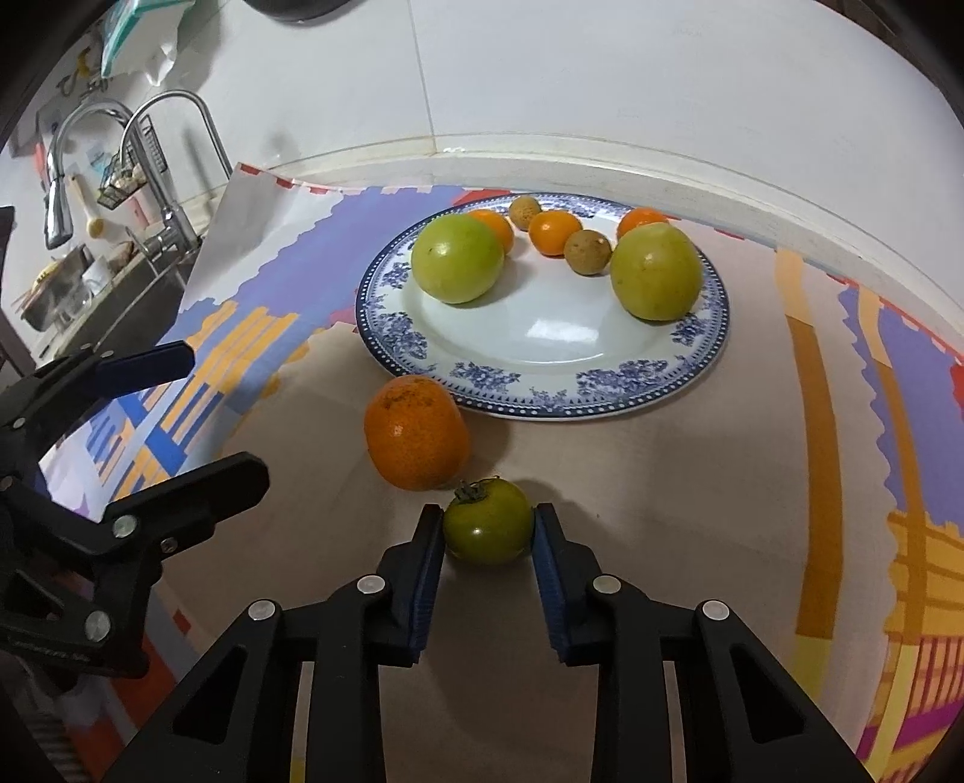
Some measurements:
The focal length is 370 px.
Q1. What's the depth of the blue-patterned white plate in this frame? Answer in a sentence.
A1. From the viewpoint of this photo, the blue-patterned white plate is 17.3cm away.

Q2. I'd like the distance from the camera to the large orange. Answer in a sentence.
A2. The distance between the lens and the large orange is 11.5cm.

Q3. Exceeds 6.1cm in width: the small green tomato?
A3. no

